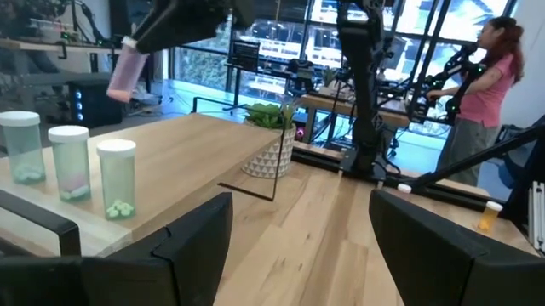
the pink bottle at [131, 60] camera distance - 0.274 meters
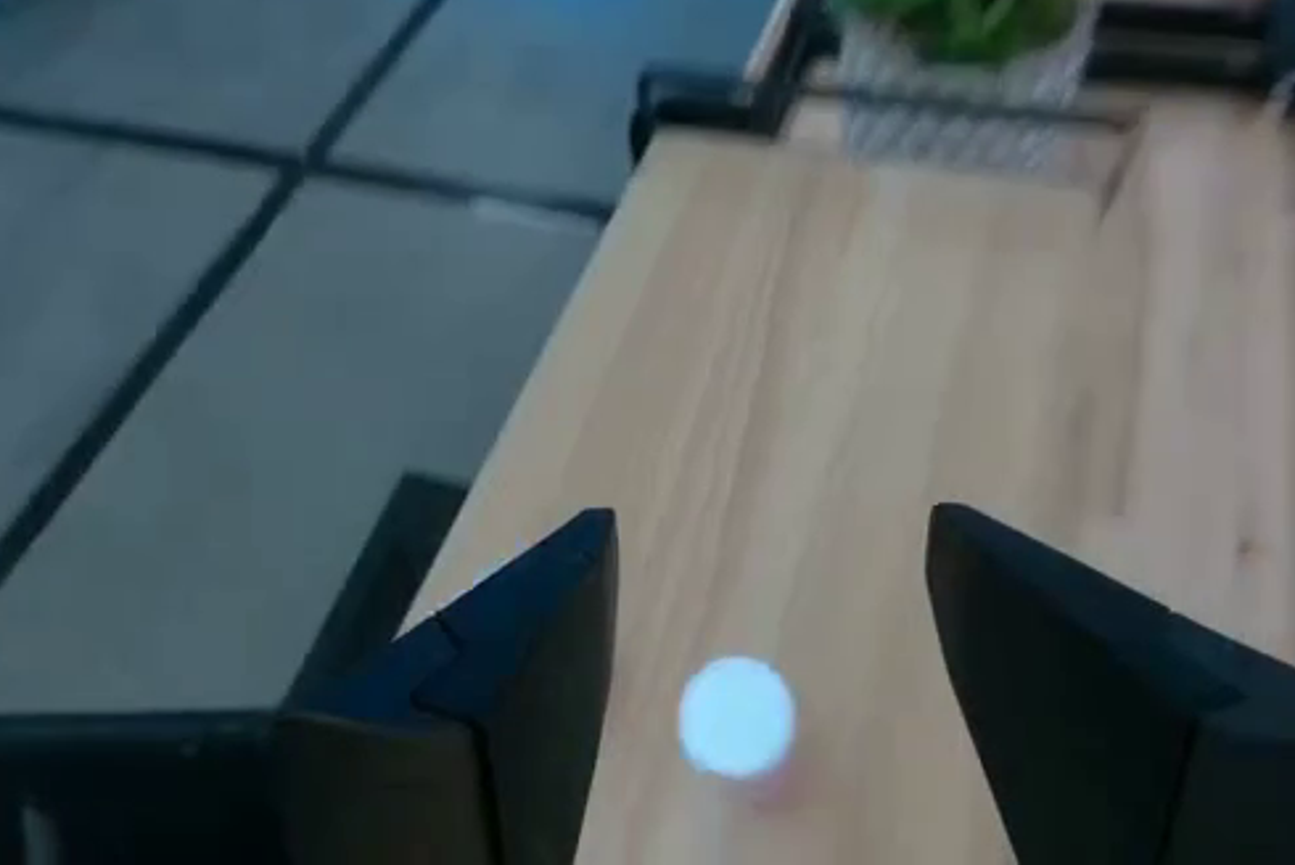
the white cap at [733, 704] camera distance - 0.196 meters
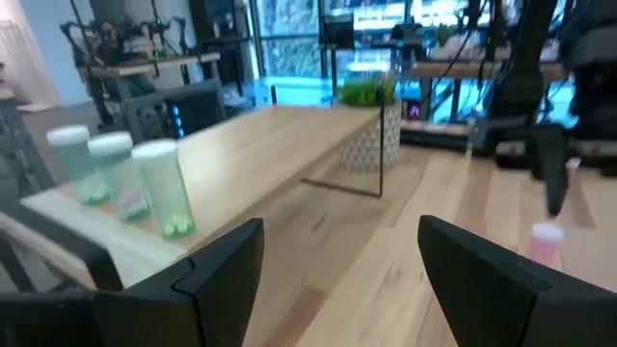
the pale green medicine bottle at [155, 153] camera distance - 0.190 meters
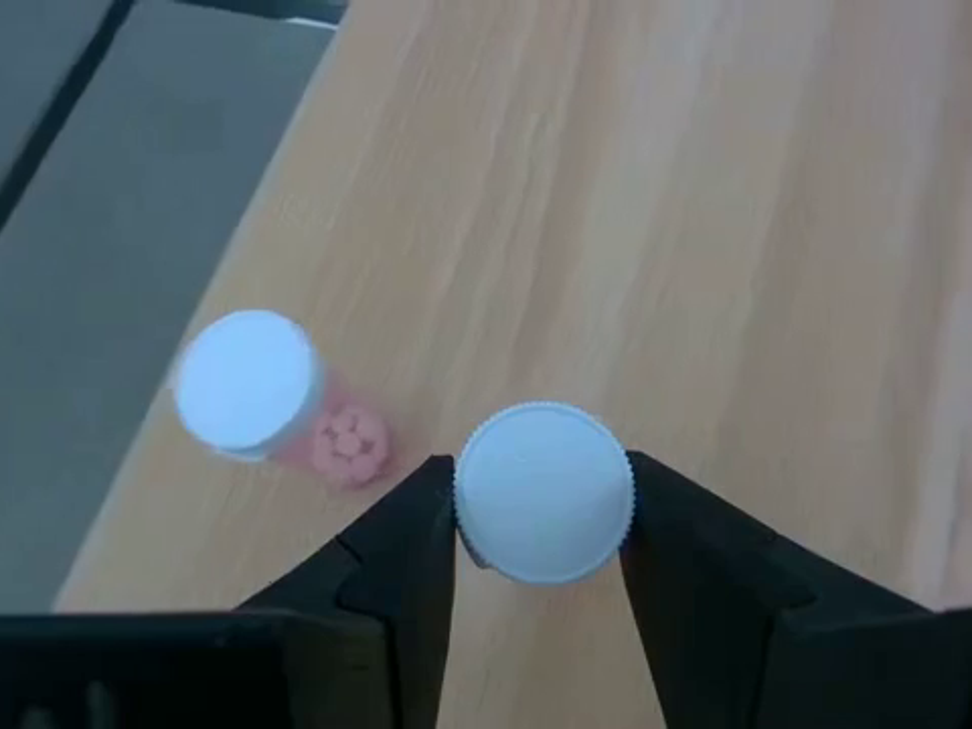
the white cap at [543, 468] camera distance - 0.093 meters
